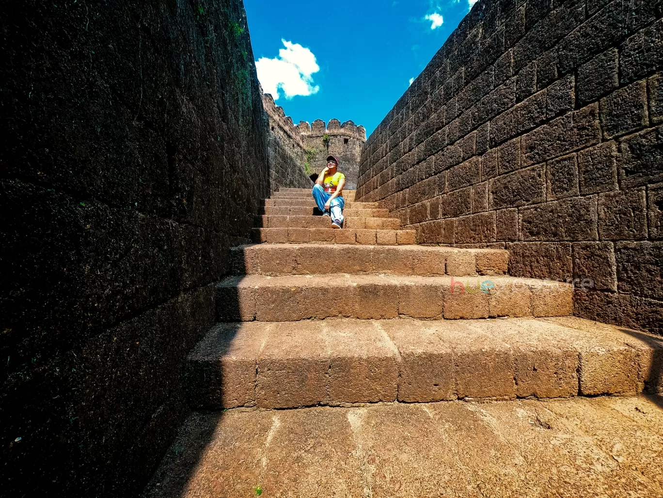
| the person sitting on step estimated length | 1.2 metres. |
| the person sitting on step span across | 0.5 metres. |
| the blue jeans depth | 4.4 metres. |
